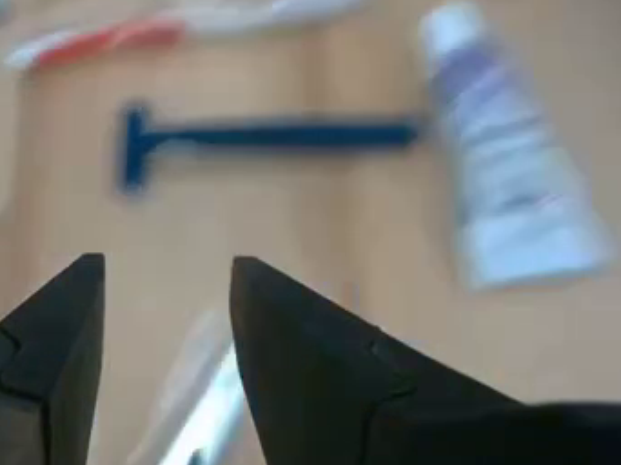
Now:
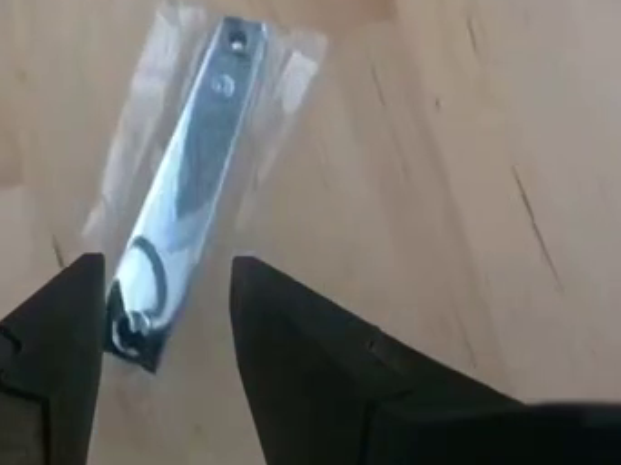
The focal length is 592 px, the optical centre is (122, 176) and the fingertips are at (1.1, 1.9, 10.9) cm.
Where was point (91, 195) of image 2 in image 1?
[151, 406]
